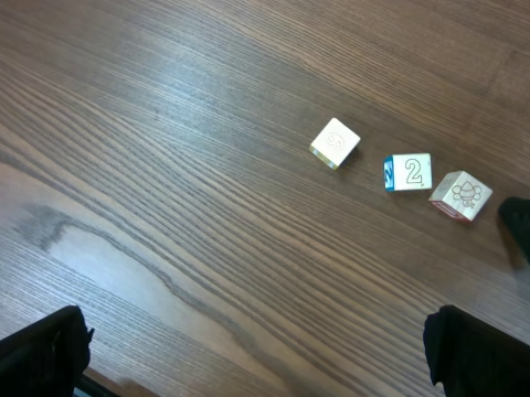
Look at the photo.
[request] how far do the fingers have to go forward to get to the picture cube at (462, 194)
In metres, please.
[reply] approximately 0.189 metres
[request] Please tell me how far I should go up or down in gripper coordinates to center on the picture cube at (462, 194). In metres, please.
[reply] down by 0.051 metres
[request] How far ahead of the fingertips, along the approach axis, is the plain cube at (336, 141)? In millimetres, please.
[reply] approximately 217 millimetres
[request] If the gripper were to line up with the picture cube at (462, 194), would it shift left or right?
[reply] right
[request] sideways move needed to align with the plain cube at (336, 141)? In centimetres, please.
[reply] right by 6.1 centimetres
